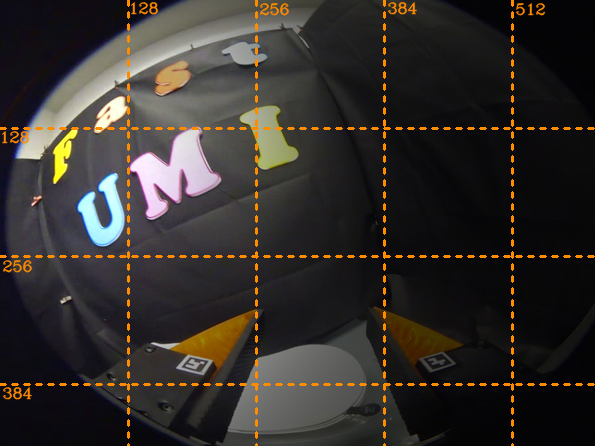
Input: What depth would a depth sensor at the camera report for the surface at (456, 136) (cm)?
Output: About 45.0cm.
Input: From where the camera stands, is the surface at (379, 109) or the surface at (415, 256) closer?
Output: The surface at (379, 109).
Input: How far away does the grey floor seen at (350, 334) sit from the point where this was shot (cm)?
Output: About 91.4cm.
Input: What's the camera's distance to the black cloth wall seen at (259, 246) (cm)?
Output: About 77.2cm.
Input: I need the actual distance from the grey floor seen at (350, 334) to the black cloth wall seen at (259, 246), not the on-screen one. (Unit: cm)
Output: About 69.1cm.
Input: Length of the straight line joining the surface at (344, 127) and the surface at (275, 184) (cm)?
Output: About 41.2cm.
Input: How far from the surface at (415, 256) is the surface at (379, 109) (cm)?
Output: About 69.8cm.
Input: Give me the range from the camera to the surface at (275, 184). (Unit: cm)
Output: About 77.4cm.
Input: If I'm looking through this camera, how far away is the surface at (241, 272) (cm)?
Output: About 76.6cm.
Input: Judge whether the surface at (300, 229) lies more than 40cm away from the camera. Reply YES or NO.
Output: YES.
